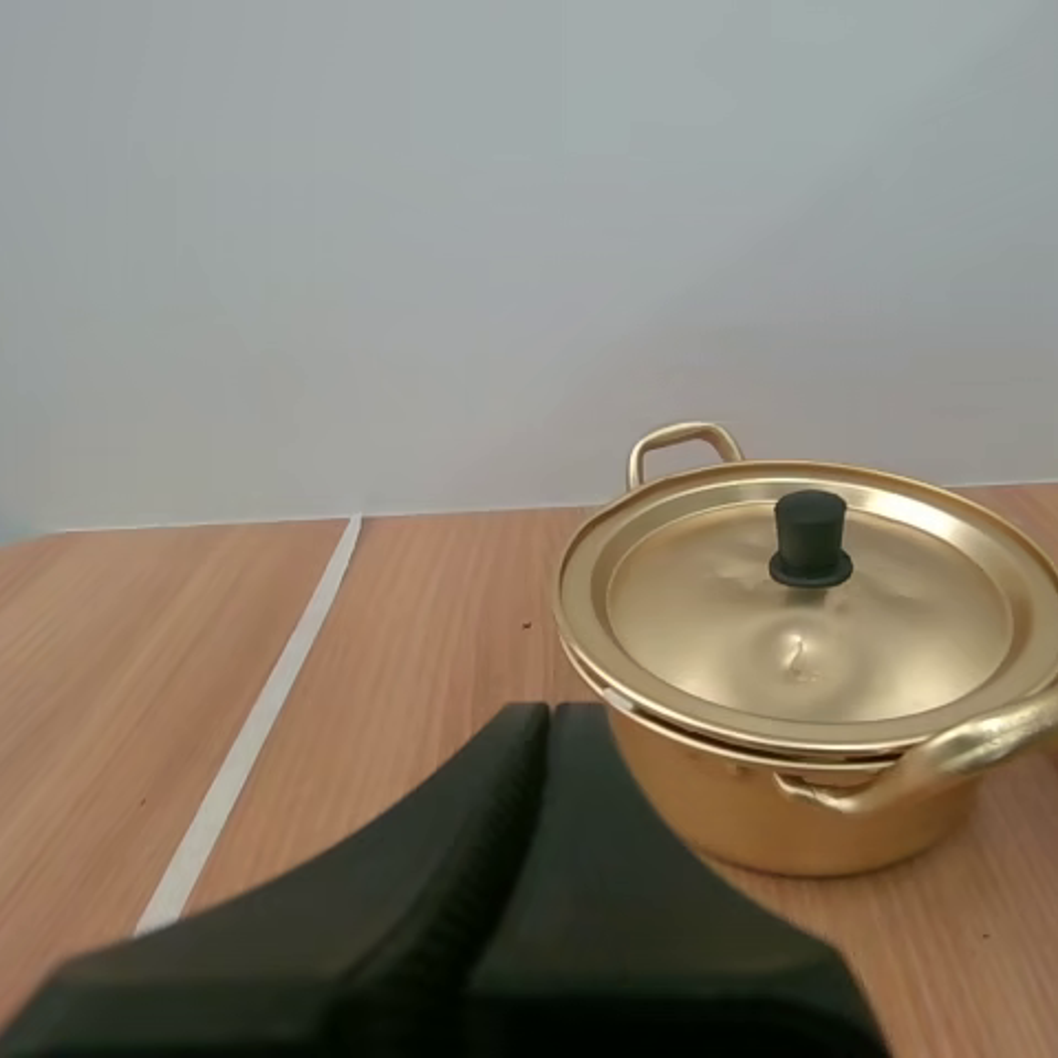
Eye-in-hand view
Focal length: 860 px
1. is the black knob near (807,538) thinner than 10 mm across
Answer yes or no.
No.
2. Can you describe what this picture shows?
A shiny gold pot with a black-knobbed lid sits on a wooden surface in front of a pale wall, with a dark gripper in the foreground.
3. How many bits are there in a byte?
Eight bits
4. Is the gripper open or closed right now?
The gripper looks closed, with its two dark fingers together.
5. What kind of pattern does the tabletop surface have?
Wood grain
